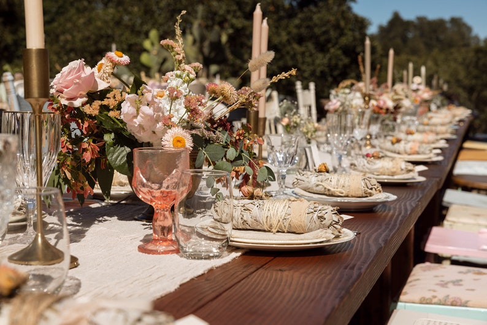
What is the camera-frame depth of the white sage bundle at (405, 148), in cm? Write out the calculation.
Edge pixels: (378, 146), (432, 149)
Physical size parallel to the image plane ~ 23.8 cm
Apparent size = sqrt((432 - 378)**2 + (149 - 146)**2) = 54 px
Focal length ~ 620 px
Depth = focal length * physical size / apparent size = 620 * 23.8 / 54 = 273.3 cm
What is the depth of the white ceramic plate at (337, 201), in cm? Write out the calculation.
Edge pixels: (289, 194), (397, 198)
Physical size parallel to the image plane ~ 25.8 cm
Apparent size = sqrt((397 - 289)**2 + (198 - 194)**2) = 108 px
Depth = focal length * physical size / apparent size = 620 * 25.8 / 108 = 148.1 cm
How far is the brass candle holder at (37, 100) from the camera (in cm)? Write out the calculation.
Edge pixels: (35, 48), (35, 265)
Physical size parallel to the image plane ~ 31.6 cm
Apparent size = 265 - 48 = 217 px
Depth = focal length * physical size / apparent size = 620 * 31.6 / 217 = 90.3 cm
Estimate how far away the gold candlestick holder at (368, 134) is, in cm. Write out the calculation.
Edge pixels: (367, 92), (368, 148)
Physical size parallel to the image plane ~ 26.6 cm
Apparent size = sqrt((368 - 367)**2 + (148 - 92)**2) = 56 px
Depth = focal length * physical size / apparent size = 620 * 26.6 / 56 = 294.5 cm
